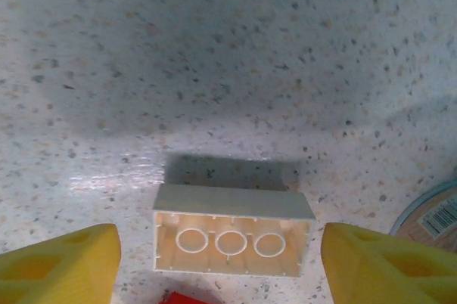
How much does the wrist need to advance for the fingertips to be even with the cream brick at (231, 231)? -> The approach-axis offset between the TCP and the cream brick at (231, 231) is 0.8 inches.
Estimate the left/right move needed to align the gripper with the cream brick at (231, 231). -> Measured left/right from the fingertips, the cream brick at (231, 231) sits 0.2 inches to the right.
